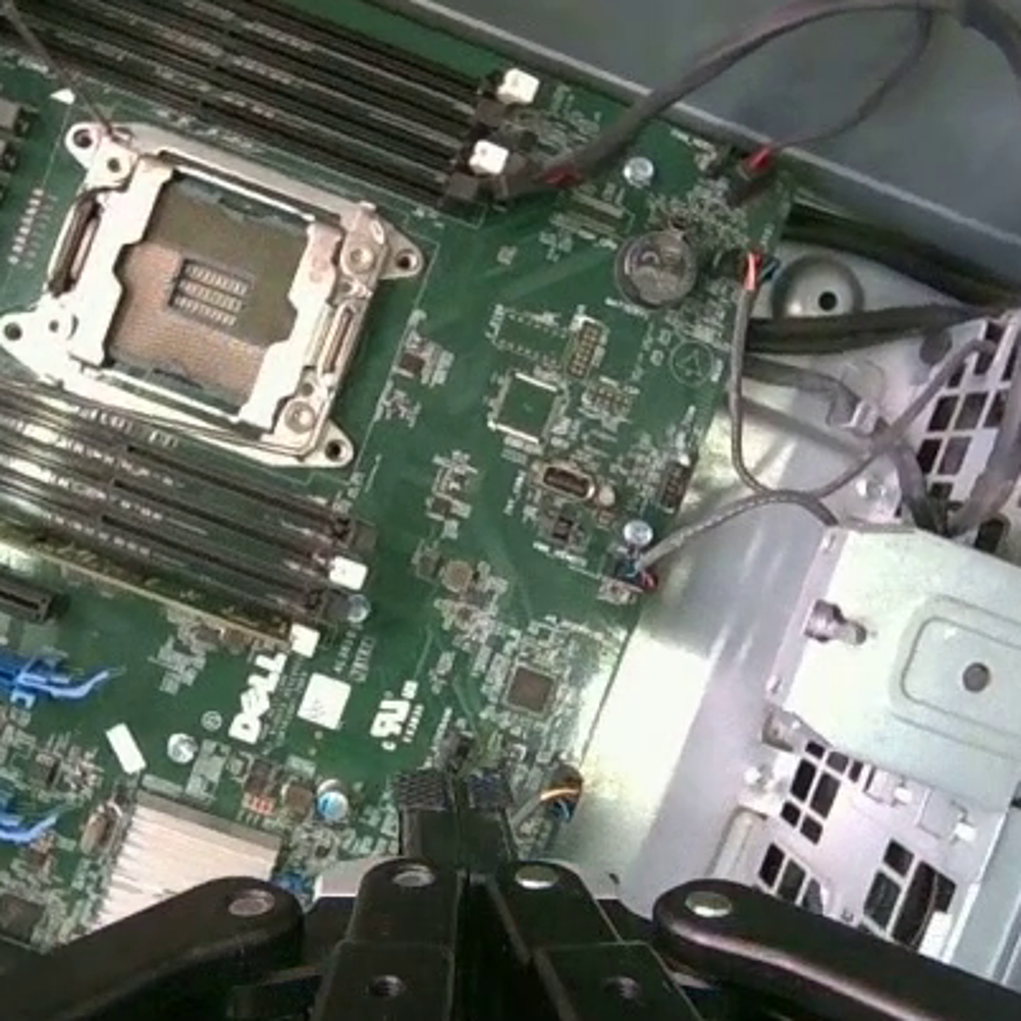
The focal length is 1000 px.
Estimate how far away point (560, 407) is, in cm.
28.2
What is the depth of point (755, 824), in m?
0.300
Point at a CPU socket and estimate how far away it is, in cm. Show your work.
Position in the image: (201, 308)
Edge pixels: (58, 241), (355, 347)
Span in the image = √((355 - 58)² + (347 - 241)²) = 315 px
Physical span ≈ 8.6 cm
Distance = focal length × physical span / span in the image = 1000 × 8.6 / 315 = 27.3 cm
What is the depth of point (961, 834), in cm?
21.8
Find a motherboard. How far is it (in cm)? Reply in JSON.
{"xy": [123, 468], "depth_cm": 27.6}
